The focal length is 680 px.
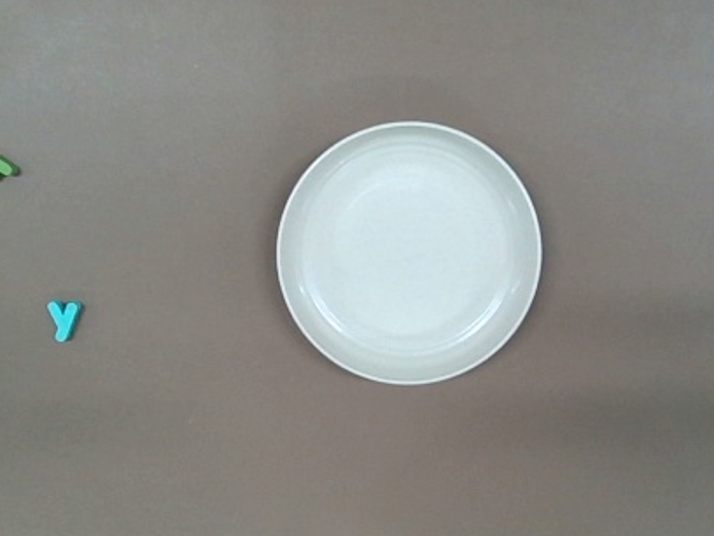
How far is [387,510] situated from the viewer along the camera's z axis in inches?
22.49

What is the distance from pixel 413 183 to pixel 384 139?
4.1 centimetres

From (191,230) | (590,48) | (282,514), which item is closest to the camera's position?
(590,48)

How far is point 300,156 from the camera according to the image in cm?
52.5

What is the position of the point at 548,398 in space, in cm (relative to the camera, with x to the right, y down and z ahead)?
(15.8, 10.8, 54.6)

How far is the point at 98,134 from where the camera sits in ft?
1.735

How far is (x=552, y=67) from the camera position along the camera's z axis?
504 mm

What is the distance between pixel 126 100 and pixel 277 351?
0.222 m

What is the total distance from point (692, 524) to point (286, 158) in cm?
46.1

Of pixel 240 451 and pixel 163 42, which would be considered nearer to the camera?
pixel 163 42

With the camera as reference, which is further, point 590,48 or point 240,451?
point 240,451

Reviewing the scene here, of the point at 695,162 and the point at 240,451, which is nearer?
the point at 695,162

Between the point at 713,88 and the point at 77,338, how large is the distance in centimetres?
53.2

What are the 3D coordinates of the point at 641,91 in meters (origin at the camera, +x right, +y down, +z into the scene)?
(0.212, -0.131, 0.503)

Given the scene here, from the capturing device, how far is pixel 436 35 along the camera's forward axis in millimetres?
504

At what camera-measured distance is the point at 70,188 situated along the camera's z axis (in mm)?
537

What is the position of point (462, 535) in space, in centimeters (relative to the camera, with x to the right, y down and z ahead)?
(9.2, 23.3, 57.1)

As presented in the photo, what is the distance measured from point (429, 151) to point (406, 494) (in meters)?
0.287

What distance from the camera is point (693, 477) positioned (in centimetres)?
55.1

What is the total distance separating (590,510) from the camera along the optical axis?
1.840 ft

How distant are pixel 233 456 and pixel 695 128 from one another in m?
0.451

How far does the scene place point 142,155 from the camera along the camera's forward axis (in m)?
0.530

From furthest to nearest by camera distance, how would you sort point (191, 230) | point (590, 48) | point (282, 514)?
1. point (282, 514)
2. point (191, 230)
3. point (590, 48)
